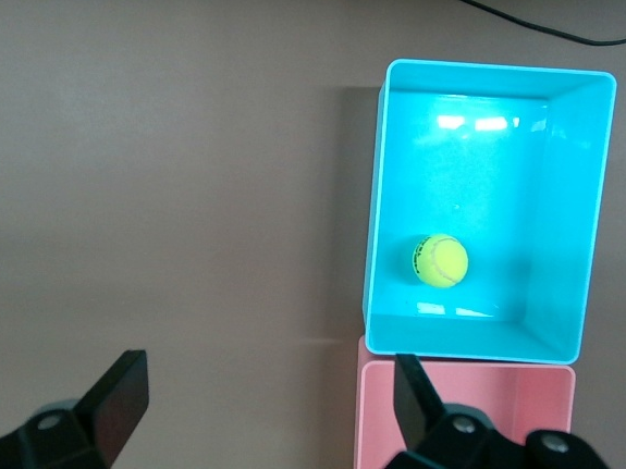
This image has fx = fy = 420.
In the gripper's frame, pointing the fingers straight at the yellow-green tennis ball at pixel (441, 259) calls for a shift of 18 centimeters right and 4 centimeters down.
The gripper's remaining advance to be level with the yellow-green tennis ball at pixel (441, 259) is 33 centimeters.
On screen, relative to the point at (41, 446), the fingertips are higher.
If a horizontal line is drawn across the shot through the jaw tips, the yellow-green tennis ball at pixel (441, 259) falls above it.
